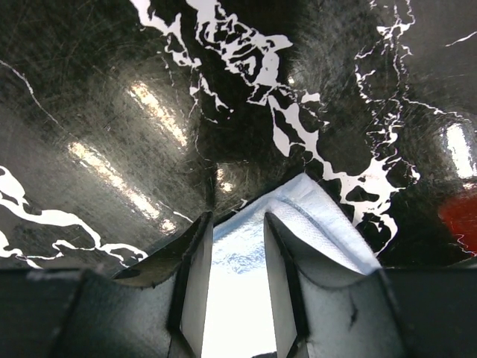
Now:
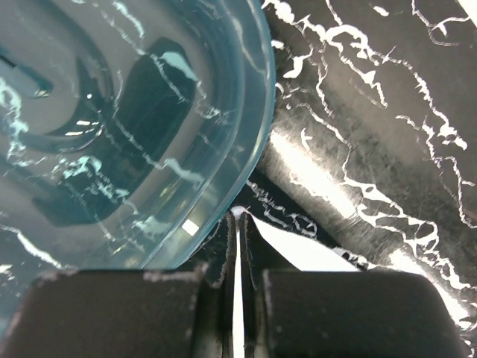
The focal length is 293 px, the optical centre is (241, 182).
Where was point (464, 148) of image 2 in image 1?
out of view
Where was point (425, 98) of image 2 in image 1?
out of view
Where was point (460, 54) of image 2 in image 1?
out of view
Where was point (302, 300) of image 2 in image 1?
on the gripper
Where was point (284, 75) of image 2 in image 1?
out of view
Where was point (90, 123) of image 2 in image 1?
out of view
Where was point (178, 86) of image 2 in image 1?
out of view
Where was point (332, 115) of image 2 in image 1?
out of view
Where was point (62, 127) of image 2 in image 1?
out of view
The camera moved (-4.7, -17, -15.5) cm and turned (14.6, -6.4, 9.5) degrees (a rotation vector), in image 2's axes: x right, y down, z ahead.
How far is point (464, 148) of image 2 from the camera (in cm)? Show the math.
Same point in image 1: out of view, so can't triangulate
Estimated depth ~ 21.1 cm
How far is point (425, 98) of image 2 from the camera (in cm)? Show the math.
Same point in image 1: out of view, so can't triangulate
Estimated depth ~ 19.9 cm
